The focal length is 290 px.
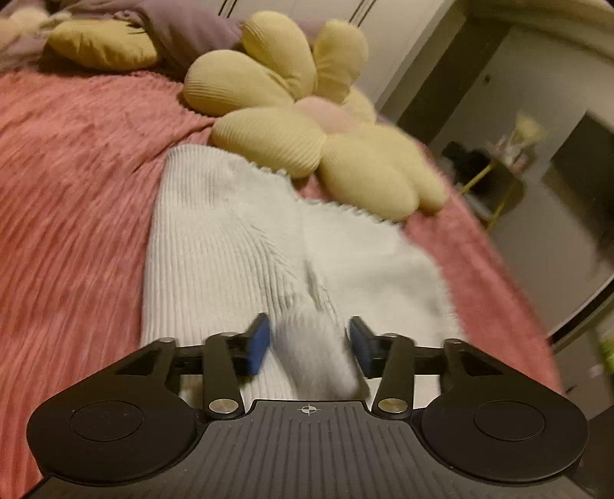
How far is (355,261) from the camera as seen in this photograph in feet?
0.888

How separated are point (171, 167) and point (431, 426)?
26.4 centimetres

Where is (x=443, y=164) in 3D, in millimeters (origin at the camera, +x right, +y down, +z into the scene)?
(1133, -746, 2127)

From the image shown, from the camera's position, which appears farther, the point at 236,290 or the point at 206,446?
the point at 236,290

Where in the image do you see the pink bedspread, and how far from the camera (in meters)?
(69, 173), 0.211 meters

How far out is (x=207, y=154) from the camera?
254mm

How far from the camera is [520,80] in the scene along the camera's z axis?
1.765m

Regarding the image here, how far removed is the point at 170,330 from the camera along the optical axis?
13.6 centimetres

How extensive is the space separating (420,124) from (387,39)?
6.045ft

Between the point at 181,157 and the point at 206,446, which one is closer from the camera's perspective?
the point at 206,446

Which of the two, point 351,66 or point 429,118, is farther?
point 429,118

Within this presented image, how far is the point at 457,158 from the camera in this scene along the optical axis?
2.032 m

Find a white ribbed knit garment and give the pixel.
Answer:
[230,246]

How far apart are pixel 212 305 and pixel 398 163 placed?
413 millimetres

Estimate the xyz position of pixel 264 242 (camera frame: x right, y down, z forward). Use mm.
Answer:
(-30, -8, 194)

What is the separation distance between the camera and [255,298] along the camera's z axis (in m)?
0.170

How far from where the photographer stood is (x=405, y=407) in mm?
60

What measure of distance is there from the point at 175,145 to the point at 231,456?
0.364m

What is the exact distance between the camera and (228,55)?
0.404m
